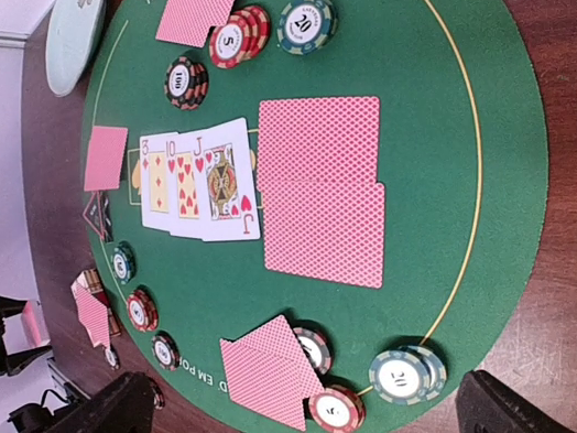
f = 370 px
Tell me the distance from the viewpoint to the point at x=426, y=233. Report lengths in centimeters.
The camera is 19.7 cm from the point at x=426, y=233.
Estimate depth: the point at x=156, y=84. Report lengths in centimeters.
31.8 cm from the camera.
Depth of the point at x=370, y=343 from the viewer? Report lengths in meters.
About 0.225 m.
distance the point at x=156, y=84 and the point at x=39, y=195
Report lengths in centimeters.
Estimated: 41.6 cm.
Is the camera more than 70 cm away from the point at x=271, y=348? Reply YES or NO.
NO
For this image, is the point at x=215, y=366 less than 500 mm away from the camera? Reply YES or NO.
YES
